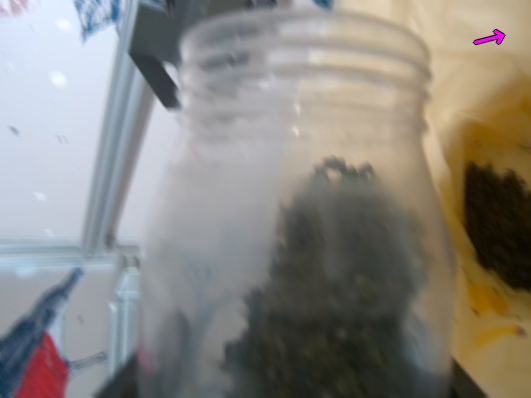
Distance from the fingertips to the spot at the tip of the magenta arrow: 248 mm.
